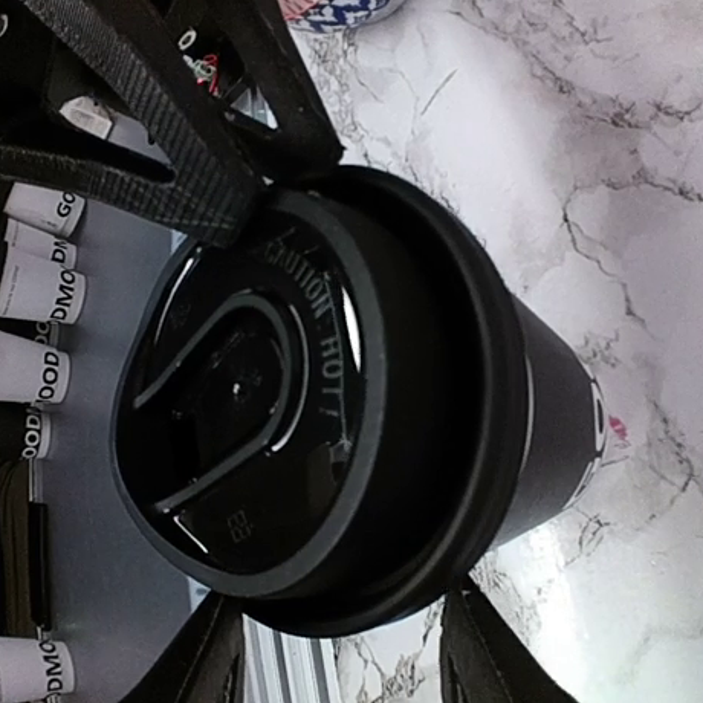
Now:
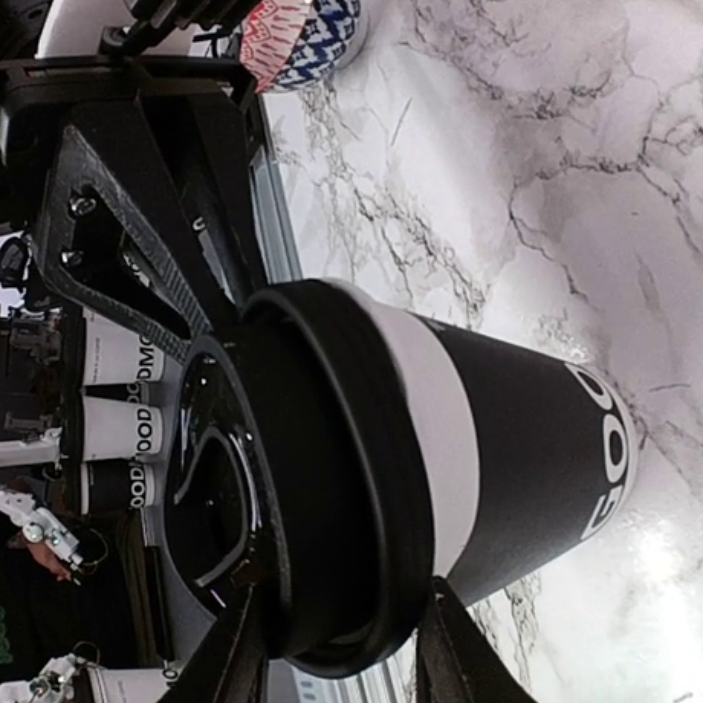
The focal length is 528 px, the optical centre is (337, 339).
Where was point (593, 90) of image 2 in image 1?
[681, 113]
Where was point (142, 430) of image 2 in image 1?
[47, 375]
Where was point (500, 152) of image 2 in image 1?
[561, 148]
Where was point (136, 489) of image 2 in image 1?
[30, 439]
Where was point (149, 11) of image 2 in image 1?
moved
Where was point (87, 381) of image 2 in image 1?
out of view
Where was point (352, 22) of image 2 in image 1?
out of view
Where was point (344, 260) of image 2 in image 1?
hidden
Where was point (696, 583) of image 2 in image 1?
out of view
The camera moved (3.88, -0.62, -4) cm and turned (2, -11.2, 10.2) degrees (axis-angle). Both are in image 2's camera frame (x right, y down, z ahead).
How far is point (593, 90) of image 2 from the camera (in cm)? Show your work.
In image 1: (681, 113)
Lens distortion: too large to triangulate
Estimated depth ≈ 16.9 cm
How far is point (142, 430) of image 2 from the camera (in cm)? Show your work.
In image 1: (47, 375)
Lens distortion: too large to triangulate
Estimated depth ≈ 61.9 cm
